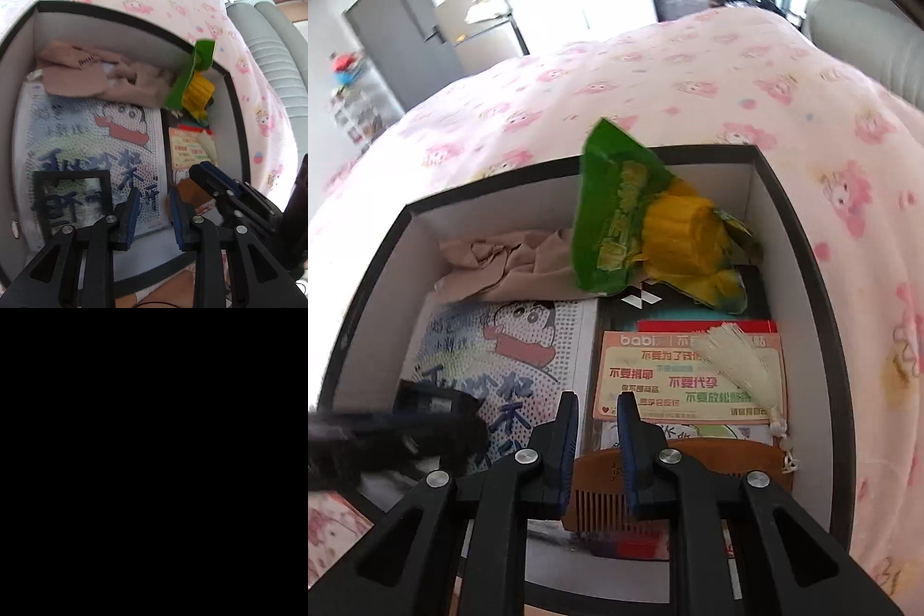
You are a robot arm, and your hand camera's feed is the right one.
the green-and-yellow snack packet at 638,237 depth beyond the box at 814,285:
7.7 cm
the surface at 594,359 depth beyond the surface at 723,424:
3.6 cm
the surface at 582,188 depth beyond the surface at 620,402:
4.6 cm
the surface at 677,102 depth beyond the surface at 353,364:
21.5 cm
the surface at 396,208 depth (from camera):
36.7 cm
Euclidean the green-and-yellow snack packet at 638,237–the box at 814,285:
11.2 cm
